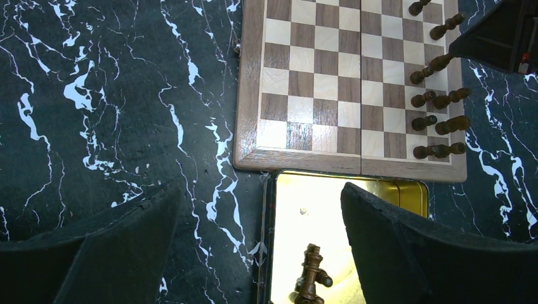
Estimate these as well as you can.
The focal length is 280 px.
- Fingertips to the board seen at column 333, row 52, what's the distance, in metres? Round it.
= 0.24
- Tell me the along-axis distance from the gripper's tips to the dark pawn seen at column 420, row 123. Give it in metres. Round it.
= 0.15
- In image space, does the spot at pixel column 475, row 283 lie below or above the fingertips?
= below
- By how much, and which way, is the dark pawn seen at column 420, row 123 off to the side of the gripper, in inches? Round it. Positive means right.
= +7
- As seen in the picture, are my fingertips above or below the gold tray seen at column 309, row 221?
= above
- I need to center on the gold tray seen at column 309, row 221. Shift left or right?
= right
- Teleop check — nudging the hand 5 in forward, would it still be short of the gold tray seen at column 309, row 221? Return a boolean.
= false
